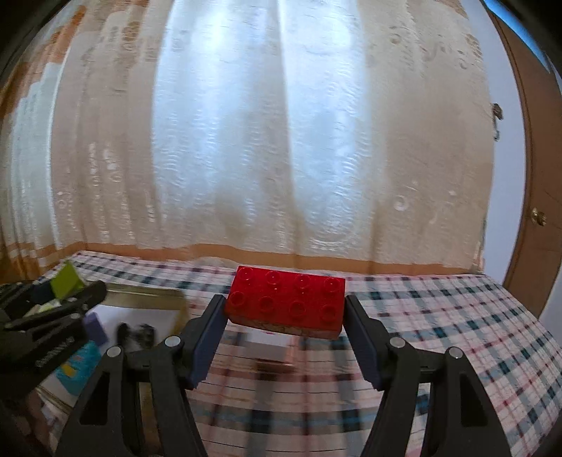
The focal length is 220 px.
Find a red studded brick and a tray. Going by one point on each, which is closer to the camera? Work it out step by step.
Red studded brick: at (286, 302), depth ≈ 10.6 cm
Tray: at (148, 292), depth ≈ 24.7 cm
Depths: 10.6 < 24.7
Closer to the camera: red studded brick
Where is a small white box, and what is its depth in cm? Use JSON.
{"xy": [267, 346], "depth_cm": 19.1}
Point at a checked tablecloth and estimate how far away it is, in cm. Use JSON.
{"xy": [457, 316], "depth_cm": 26.8}
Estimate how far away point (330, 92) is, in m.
0.287
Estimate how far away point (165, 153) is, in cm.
33.2
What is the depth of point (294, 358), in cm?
22.2
